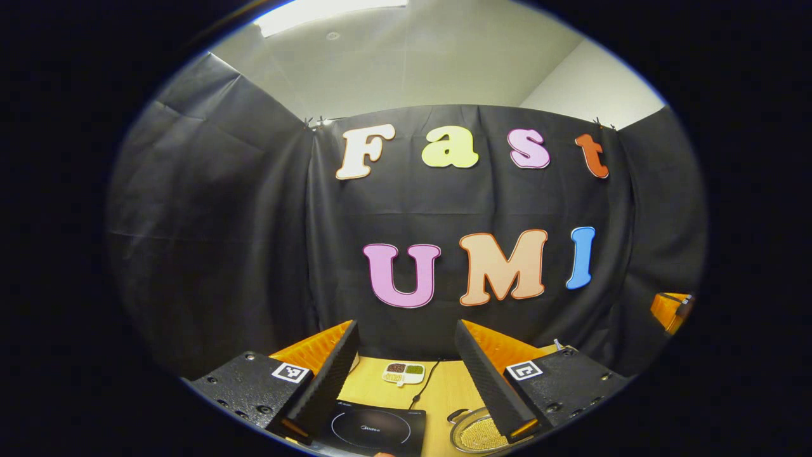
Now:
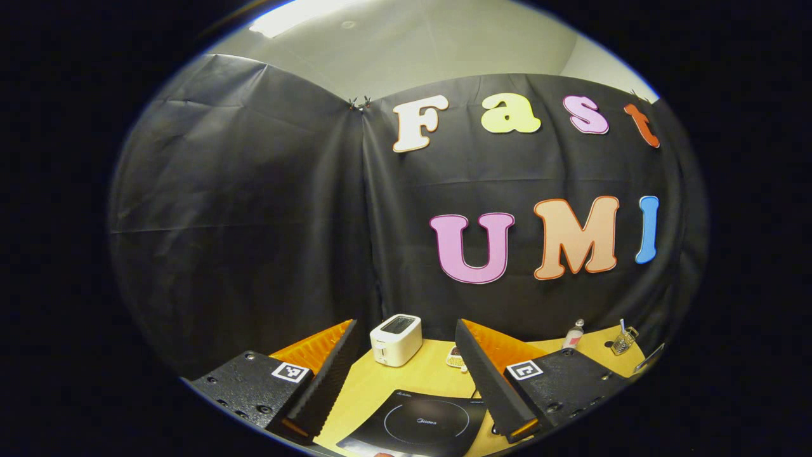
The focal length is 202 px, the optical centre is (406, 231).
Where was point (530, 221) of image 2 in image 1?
[456, 253]
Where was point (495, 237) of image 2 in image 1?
[422, 267]
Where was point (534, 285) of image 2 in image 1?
[461, 310]
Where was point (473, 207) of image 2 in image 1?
[403, 237]
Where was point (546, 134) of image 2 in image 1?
[482, 169]
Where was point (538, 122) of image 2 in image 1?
[476, 157]
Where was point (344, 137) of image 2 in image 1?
[292, 159]
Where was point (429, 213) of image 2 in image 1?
[363, 241]
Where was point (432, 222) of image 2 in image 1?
[365, 250]
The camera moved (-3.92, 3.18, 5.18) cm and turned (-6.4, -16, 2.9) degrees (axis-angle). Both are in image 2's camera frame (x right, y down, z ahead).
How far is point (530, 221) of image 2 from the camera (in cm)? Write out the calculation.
In image 1: (456, 253)
Lens distortion: too large to triangulate
Depth ≈ 58.7 cm
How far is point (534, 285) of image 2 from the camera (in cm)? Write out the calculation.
In image 1: (461, 310)
Lens distortion: too large to triangulate
Depth ≈ 58.9 cm
